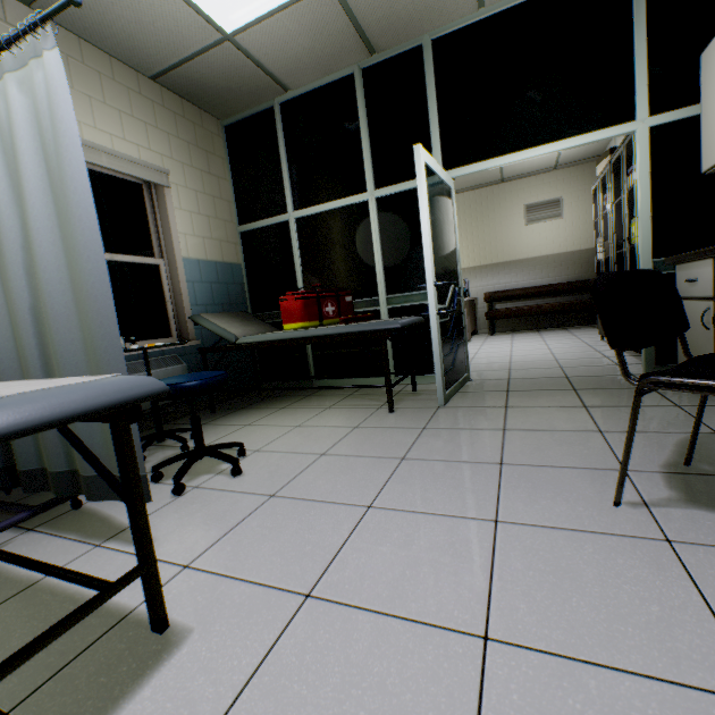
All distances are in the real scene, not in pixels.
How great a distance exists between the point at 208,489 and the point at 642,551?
182 cm

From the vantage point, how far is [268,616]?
1.02m

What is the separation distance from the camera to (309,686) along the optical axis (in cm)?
81

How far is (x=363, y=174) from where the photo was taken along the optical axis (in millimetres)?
3811

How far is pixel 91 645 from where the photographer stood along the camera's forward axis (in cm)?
100

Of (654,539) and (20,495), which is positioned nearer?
(654,539)

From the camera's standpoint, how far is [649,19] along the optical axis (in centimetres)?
275

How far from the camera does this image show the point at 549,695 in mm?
735

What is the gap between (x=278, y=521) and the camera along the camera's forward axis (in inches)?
59.2

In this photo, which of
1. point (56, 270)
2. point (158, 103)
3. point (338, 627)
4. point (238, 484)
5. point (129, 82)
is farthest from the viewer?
point (158, 103)

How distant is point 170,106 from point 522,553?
479 centimetres

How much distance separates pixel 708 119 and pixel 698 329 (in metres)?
1.43

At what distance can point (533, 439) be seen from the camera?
6.64 ft

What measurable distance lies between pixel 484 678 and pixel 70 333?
1699 millimetres

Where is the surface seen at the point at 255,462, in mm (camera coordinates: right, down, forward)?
(-610, 632, 2187)

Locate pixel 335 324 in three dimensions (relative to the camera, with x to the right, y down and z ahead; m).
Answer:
(-0.21, -0.32, 3.45)

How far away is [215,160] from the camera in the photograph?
14.0 feet

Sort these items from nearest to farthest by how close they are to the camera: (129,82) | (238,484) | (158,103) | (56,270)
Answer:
(56,270) < (238,484) < (129,82) < (158,103)

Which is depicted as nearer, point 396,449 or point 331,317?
point 396,449

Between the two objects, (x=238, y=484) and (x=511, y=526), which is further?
(x=238, y=484)

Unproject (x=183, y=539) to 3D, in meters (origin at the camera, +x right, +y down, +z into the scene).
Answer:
(-0.70, 0.73, 1.46)

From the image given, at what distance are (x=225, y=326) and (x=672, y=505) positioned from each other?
11.1 ft

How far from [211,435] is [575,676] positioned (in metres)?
2.66
